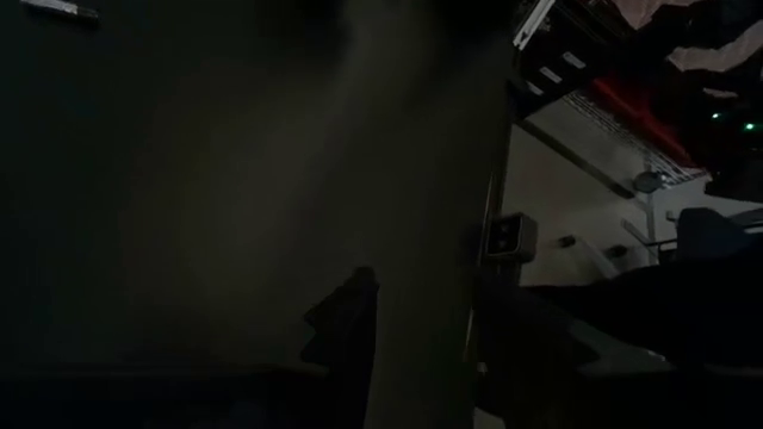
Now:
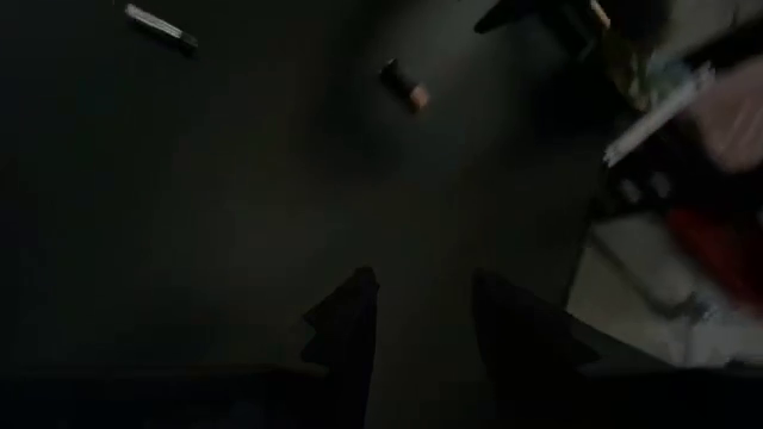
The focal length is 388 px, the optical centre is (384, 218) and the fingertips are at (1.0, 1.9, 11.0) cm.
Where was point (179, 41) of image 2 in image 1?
[77, 16]
